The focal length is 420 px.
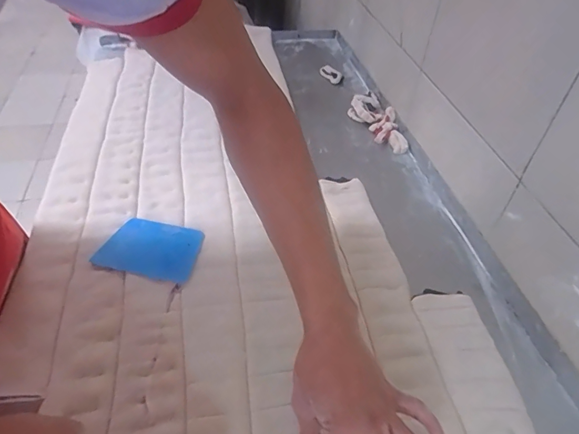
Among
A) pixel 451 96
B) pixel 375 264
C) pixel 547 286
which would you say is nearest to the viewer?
pixel 547 286

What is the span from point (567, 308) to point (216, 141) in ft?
1.845

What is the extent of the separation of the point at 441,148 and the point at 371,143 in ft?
0.465

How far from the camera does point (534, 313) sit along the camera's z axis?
495 millimetres

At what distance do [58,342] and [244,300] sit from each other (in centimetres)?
20.5

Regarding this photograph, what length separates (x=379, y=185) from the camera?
27.75 inches

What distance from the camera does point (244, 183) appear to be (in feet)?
1.351

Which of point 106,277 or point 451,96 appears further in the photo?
point 451,96

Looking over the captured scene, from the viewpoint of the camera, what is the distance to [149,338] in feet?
1.490

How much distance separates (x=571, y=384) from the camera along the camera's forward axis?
1.475 ft

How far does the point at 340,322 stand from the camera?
367mm

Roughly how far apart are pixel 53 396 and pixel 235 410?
181 millimetres

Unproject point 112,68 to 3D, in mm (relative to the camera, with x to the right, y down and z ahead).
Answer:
(-391, -327, 913)

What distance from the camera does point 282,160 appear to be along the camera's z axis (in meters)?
0.379

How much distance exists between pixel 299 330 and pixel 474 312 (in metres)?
0.213

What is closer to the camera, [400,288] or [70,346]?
[70,346]

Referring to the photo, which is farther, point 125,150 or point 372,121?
point 372,121

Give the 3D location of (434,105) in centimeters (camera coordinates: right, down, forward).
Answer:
(23.2, -17.9, 67.3)

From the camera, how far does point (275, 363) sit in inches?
17.26

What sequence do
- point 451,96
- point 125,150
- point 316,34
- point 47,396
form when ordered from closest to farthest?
point 47,396 → point 451,96 → point 125,150 → point 316,34

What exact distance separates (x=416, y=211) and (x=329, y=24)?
2.444 feet

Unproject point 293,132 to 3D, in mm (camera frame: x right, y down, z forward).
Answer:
(3, -78, 388)

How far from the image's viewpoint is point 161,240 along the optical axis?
55.0 cm
